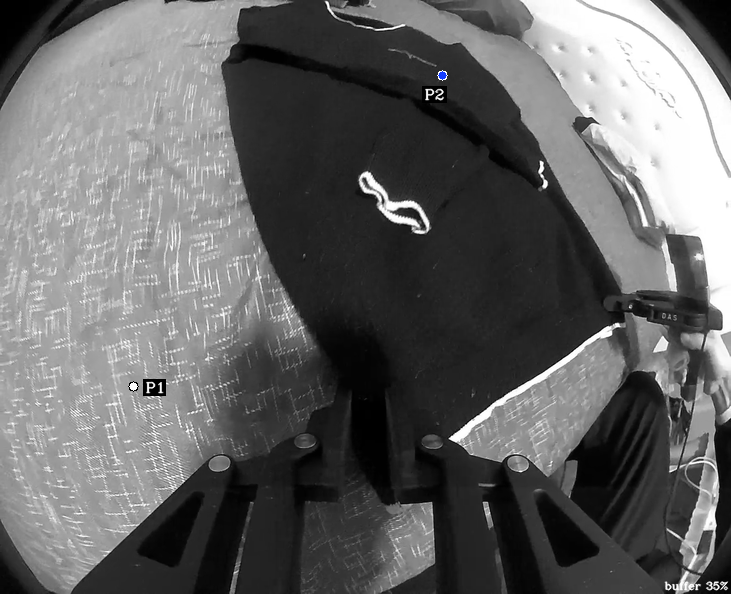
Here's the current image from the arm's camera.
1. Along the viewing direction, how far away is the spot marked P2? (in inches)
10.5 in
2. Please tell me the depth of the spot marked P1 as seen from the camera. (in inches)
4.1 in
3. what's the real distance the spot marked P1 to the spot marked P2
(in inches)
17.7 in
